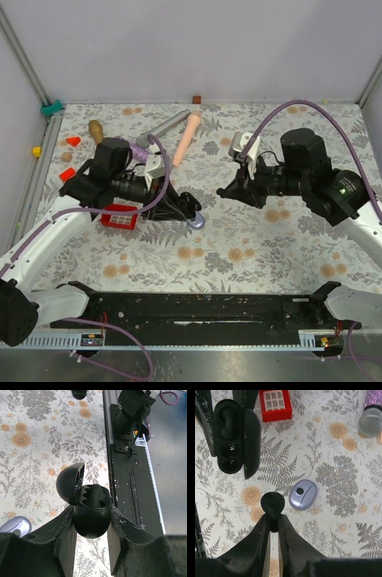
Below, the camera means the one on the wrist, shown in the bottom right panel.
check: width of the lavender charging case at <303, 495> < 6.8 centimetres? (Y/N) Y
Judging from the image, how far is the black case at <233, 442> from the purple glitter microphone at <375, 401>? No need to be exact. About 39 centimetres
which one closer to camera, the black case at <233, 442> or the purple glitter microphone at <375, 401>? The black case
